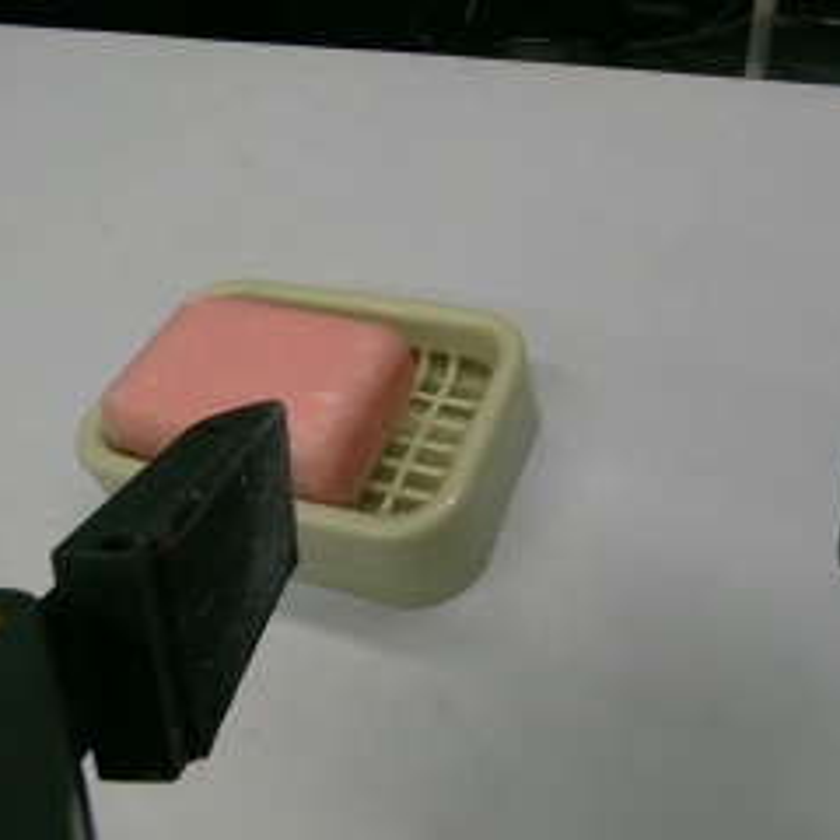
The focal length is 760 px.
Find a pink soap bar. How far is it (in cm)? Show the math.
Pixel: (243, 351)
Endpoints: (134, 358), (392, 424)
Apparent size = sqrt((392 - 134)^2 + (424 - 358)^2) = 266 px
Real size: about 7.7 cm
Distance = focal length * real size / apparent size = 760 * 7.7 / 266 = 22.0 cm
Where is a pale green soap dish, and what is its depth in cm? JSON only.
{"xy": [397, 551], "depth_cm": 18.8}
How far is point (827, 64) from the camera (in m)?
1.74
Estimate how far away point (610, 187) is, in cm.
32.4
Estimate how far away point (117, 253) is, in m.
0.34
